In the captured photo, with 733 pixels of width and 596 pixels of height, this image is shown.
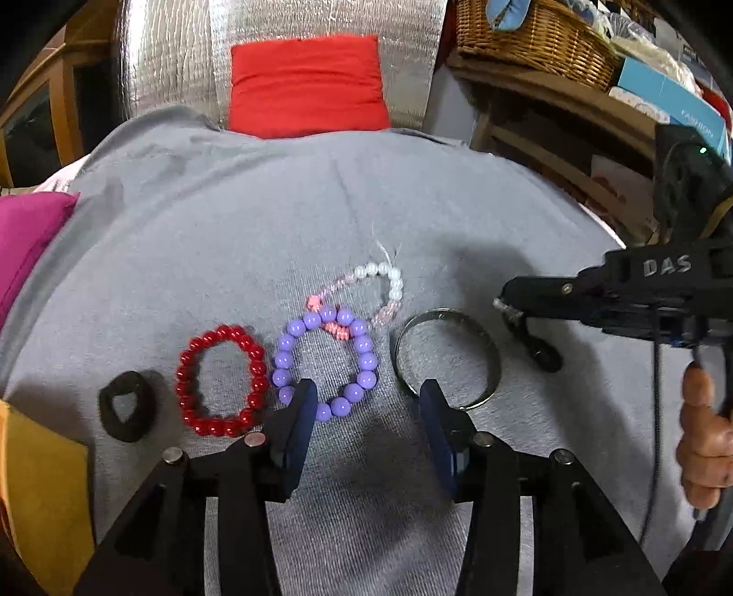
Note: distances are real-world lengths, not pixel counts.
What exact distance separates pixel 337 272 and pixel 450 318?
79 millimetres

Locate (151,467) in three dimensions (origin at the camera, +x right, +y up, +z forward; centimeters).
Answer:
(-10.9, -7.8, 9.6)

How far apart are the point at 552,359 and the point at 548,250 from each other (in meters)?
0.16

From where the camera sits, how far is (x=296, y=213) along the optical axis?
0.23 m

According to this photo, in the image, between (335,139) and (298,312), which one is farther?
(335,139)

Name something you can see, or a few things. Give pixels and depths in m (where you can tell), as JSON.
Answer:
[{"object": "purple bead bracelet", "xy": [325, 361]}, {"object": "black hair tie", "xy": [125, 405]}, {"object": "yellow box", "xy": [41, 486]}, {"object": "wicker basket", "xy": [536, 39]}, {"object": "grey cloth", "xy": [228, 256], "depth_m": 0.192}, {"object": "thin black band", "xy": [536, 344]}]

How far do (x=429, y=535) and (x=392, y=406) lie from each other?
2.56 inches

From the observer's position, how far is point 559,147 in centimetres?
60.2

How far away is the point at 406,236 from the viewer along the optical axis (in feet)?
0.72

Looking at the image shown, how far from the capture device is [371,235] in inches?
8.55

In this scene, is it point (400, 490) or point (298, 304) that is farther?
point (298, 304)

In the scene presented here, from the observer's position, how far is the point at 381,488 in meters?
0.10

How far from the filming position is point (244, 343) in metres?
0.14

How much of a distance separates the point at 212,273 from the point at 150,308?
0.05 meters

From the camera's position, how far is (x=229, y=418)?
120 mm

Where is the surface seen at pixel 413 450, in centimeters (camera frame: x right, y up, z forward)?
(2.2, -6.2, 11.6)

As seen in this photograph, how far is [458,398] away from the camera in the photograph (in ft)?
0.44

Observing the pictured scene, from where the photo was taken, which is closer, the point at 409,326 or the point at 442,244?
the point at 409,326
